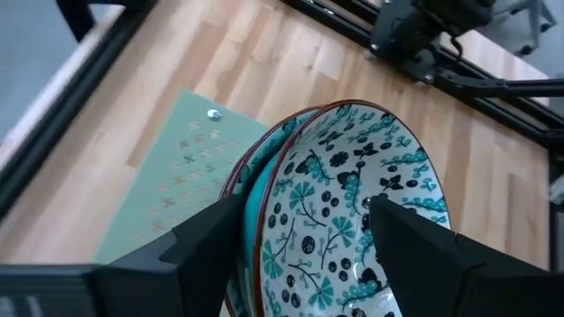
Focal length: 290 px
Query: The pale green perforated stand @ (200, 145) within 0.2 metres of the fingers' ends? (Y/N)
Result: Y
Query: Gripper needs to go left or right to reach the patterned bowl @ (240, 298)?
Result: left
